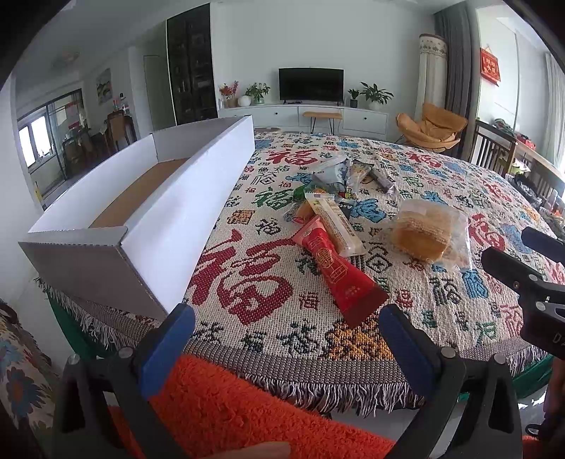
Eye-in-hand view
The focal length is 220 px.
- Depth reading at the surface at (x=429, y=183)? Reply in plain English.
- About 15.8 inches from the camera.
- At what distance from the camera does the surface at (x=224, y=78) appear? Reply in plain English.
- Its depth is about 94.9 inches.
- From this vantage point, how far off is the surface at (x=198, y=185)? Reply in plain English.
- It's roughly 9.1 inches from the lens.
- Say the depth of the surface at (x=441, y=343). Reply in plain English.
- 5.9 inches.
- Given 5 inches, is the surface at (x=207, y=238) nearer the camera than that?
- no
